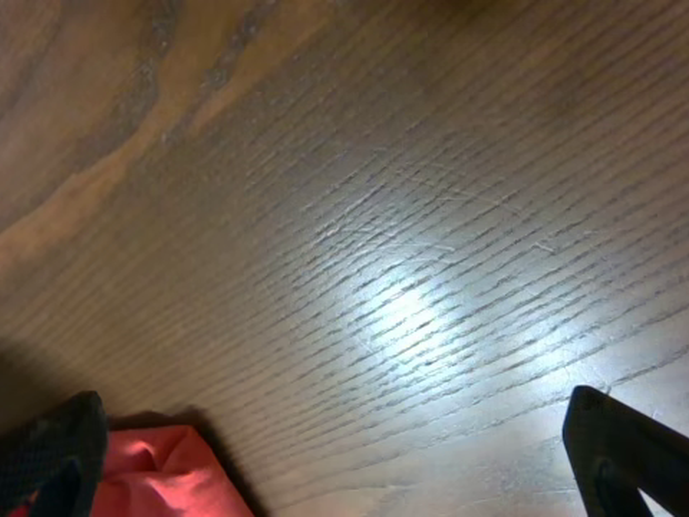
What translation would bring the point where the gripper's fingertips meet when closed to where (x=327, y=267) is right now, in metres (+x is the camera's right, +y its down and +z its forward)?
(-0.003, -0.031, 0.078)

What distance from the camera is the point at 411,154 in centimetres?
15.1

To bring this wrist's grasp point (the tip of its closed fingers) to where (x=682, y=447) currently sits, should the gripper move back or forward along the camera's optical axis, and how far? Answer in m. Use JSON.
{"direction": "back", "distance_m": 0.026}

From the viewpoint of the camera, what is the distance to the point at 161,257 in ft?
0.599

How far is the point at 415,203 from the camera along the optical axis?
0.158 metres

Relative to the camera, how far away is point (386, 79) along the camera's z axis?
142 mm

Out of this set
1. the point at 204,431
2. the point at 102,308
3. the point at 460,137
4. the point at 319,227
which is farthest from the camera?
the point at 204,431

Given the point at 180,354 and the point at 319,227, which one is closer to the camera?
the point at 319,227

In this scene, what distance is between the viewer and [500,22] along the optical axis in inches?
5.17

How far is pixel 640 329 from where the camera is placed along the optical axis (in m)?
0.165

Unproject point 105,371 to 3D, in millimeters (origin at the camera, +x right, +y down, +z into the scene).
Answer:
(-112, 53, 215)

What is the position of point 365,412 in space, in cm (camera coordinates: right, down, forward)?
(0.9, 6.6, 20.1)

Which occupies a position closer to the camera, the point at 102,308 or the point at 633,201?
the point at 633,201

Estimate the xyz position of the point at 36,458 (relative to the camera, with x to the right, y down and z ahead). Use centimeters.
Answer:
(-4.9, 3.2, 7.3)

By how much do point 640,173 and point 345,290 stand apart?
0.338 feet

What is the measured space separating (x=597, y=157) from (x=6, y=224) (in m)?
0.222

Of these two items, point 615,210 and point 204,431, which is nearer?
point 615,210

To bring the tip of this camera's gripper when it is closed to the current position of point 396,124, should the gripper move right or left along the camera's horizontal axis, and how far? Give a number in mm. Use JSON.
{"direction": "right", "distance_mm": 19}

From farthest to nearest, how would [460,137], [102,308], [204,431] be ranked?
1. [204,431]
2. [102,308]
3. [460,137]

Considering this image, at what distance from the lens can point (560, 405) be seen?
184 mm

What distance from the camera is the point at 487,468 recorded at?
204 mm

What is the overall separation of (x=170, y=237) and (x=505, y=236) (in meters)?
0.123

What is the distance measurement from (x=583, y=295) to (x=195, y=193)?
142mm

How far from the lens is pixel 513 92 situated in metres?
0.139

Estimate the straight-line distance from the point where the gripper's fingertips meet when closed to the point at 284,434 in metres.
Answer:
0.130

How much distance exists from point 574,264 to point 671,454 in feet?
0.323

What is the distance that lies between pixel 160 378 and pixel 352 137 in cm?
14.2
